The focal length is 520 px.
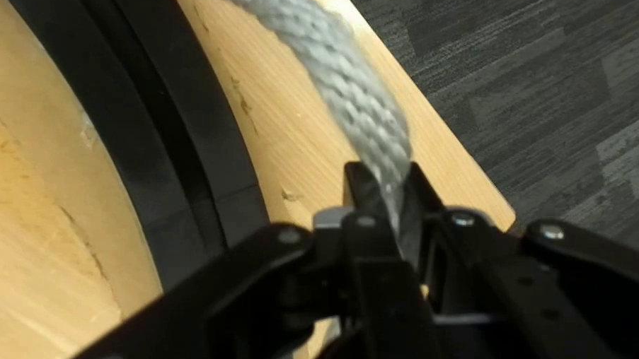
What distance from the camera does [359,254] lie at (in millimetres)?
108

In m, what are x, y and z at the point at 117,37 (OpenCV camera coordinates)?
(-0.096, -0.067, 0.244)

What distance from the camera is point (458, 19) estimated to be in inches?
54.77

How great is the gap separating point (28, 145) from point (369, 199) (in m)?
0.189

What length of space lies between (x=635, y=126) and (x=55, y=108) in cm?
183.6

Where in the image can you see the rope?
(340, 70)

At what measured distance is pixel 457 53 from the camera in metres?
1.403

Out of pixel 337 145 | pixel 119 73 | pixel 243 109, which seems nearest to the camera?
pixel 119 73

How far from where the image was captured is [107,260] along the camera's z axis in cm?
27.1

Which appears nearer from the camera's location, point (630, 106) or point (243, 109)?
point (243, 109)

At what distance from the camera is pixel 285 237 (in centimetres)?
11.7

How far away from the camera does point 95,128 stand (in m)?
0.258

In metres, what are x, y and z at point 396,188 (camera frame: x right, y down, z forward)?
(0.023, 0.003, 0.153)

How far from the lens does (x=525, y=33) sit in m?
1.480

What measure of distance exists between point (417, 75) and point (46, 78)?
1.207 meters

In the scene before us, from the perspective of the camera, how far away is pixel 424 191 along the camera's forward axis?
0.482ft

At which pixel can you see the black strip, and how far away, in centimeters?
(110,78), 24.2 centimeters

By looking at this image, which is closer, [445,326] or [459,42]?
[445,326]

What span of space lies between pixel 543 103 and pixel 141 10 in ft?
4.915
